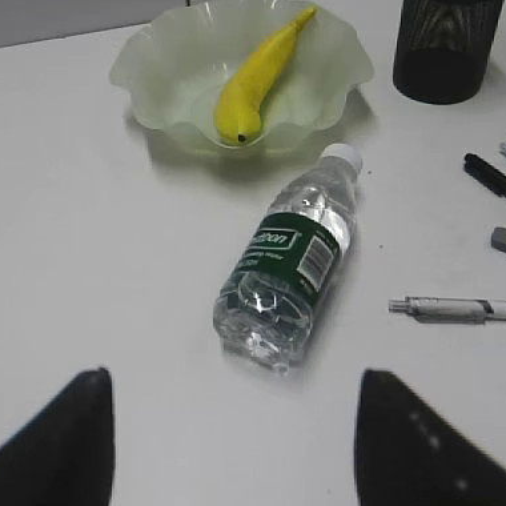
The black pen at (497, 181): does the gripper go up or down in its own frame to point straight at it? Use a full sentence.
To aim directly at the black pen at (497, 181), the end effector must shift, in its own frame, down.
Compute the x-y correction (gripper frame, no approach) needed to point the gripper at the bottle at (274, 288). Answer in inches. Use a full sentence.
The sideways and vertical offset from the gripper's axis to the bottle at (274, 288) is 1.1 in to the right and 3.4 in down.
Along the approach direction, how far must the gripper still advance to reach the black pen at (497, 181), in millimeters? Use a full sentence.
The axial distance from the jaws to the black pen at (497, 181) is 373 mm.
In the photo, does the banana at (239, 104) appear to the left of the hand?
No.
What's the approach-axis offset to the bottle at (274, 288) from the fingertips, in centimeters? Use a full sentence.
The approach depth from the fingertips to the bottle at (274, 288) is about 24.2 cm.
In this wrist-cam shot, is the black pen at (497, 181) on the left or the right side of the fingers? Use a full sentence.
Relative to the end effector, the black pen at (497, 181) falls on the right.
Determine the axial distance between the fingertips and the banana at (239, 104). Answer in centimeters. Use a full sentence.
Depth-wise, along the approach, the banana at (239, 104) lies in front of the fingers by 39.8 cm.
